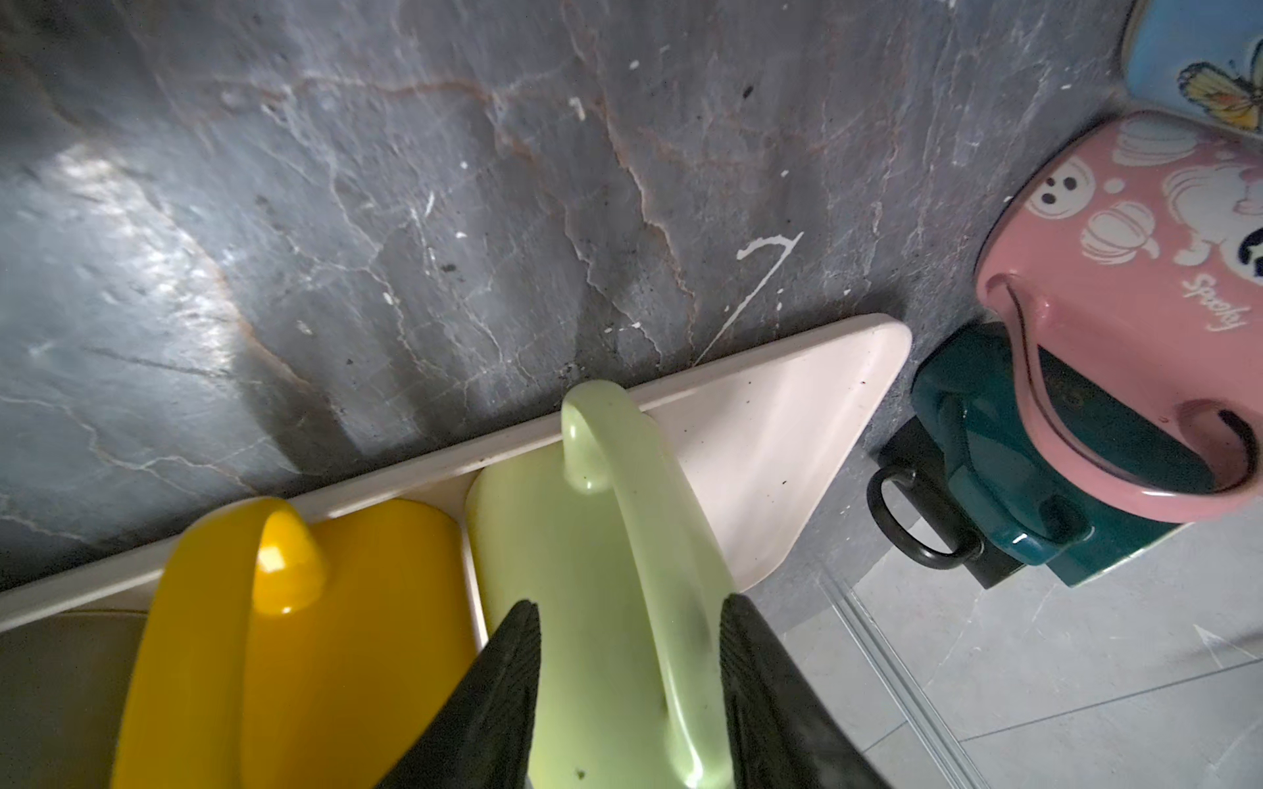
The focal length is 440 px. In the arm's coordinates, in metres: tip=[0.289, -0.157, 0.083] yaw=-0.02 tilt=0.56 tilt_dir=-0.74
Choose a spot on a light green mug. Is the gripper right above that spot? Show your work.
Light green mug: at (589, 532)
Spot straight below the gripper: (553, 445)
Gap right in the image ≈ 0.001 m
Gap up in the image ≈ -0.013 m
Image right, in the arm's axes = (cos(yaw), sin(yaw)) = (cos(-0.02), sin(-0.02)) = (1.000, -0.020)
Image up, in the arm's axes = (-sin(yaw), cos(yaw)) = (0.020, 1.000)
Move = gap right * image right + gap up * image up = 0.001 * (1.000, -0.020) + (-0.013) * (0.020, 1.000) = (0.001, -0.013) m
Goal = tip + move = (0.289, -0.157) + (0.001, -0.013) = (0.290, -0.170) m
Length of the move = sqrt(0.001^2 + (-0.013)^2) = 0.013 m
Lined up (within 0.02 m)? 0.013 < 0.02, so yes
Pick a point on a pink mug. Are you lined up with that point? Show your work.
Pink mug: at (1120, 269)
Spot straight below the gripper: (553, 445)
Gap right in the image ≈ 0.202 m
Gap up in the image ≈ 0.014 m
Image right, in the arm's axes = (cos(yaw), sin(yaw)) = (cos(-0.02), sin(-0.02)) = (1.000, -0.020)
Image up, in the arm's axes = (-sin(yaw), cos(yaw)) = (0.020, 1.000)
Move = gap right * image right + gap up * image up = 0.202 * (1.000, -0.020) + 0.014 * (0.020, 1.000) = (0.202, 0.010) m
Goal = tip + move = (0.289, -0.157) + (0.202, 0.010) = (0.491, -0.147) m
Length of the move = sqrt(0.202^2 + 0.010^2) = 0.202 m
Lined up (within 0.02 m)? 0.202 >= 0.02, so no
